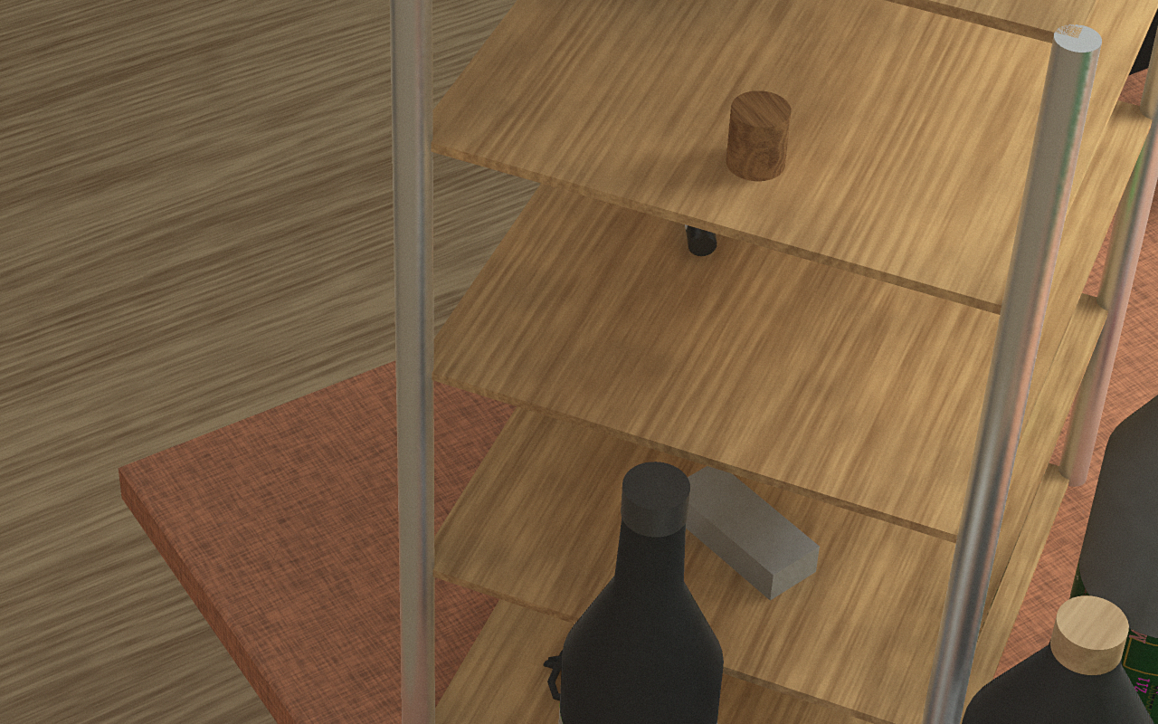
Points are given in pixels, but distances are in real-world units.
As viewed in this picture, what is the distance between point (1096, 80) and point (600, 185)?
0.794 feet

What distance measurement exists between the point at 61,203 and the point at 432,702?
1505mm

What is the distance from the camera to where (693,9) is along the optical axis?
1.219m

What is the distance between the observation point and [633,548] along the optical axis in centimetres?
115.8

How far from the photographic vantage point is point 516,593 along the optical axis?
1.312 metres

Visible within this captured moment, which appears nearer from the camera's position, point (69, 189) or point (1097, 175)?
point (1097, 175)

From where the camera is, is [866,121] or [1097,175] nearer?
[866,121]

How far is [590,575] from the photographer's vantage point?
1.323 metres

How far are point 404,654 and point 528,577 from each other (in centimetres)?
8.9

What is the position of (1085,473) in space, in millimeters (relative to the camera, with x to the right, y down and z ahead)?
(306, 68, 1579)

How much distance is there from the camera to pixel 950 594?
117.9 cm

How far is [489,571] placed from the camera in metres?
1.323

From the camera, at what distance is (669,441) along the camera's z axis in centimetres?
120.1

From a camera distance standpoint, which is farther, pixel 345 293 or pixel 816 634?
pixel 345 293

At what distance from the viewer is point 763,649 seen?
1291 millimetres

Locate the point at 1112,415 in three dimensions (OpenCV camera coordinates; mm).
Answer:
(333, 34, 1631)

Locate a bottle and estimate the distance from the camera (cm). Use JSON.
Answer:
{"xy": [644, 622], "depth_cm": 118.1}

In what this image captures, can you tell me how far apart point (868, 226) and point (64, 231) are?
176.9 cm
